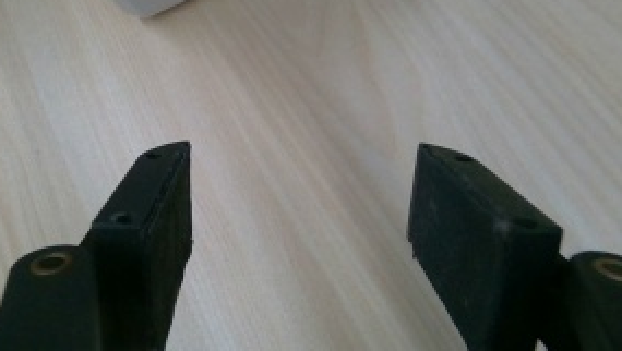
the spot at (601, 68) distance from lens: 20.3 cm.
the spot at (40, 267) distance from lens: 6.3 cm.
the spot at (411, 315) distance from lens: 19.4 cm.
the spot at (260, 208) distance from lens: 20.4 cm.
